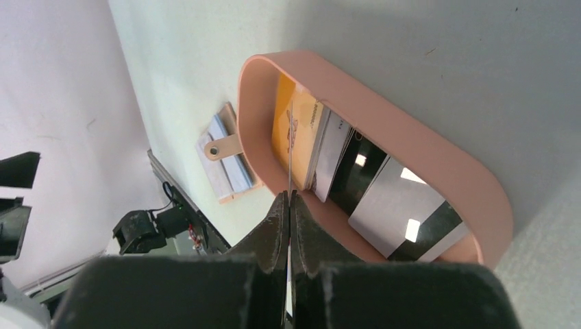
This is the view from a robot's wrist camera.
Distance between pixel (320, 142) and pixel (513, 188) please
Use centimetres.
approx 10.5 cm
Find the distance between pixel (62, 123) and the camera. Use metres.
That's 0.726 m.
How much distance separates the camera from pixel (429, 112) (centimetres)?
Roughly 15.5 cm from the viewpoint.
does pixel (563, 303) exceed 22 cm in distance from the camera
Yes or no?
No.
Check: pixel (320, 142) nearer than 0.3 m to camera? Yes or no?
Yes.
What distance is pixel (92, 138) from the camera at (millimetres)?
Estimated at 780 mm.
